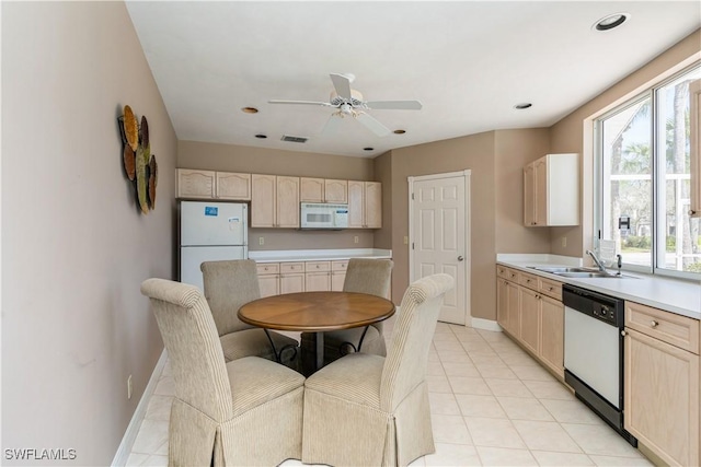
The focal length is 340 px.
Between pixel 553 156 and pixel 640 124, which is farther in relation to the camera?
pixel 553 156

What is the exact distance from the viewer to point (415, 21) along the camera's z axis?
6.56ft

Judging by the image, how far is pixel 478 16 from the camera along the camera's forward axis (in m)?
1.96

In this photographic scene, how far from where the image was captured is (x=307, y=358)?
8.53 feet

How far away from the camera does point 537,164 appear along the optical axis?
12.0ft

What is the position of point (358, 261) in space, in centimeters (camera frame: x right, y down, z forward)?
(8, 26, 308)

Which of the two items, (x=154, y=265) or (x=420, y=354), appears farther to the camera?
(x=154, y=265)

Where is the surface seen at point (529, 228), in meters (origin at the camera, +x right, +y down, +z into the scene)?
(2.15, -0.07, 4.04)

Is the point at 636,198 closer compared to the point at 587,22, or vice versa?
the point at 587,22

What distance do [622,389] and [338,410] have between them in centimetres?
165

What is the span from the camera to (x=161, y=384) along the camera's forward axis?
8.82ft

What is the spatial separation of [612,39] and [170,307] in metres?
3.05

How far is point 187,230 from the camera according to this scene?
4.02 m

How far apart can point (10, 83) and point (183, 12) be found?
1.34m

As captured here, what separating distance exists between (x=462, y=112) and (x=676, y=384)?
2.76 m

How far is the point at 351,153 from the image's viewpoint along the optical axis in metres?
5.36

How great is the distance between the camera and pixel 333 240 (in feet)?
17.8

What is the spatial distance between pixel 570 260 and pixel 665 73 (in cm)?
183

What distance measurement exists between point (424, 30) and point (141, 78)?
6.27ft

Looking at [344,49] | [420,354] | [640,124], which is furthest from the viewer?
[640,124]

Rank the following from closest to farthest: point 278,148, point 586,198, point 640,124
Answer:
point 640,124
point 586,198
point 278,148

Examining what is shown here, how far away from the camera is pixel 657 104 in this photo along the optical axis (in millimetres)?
2613

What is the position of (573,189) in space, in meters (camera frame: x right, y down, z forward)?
(2.27, -0.45, 3.43)
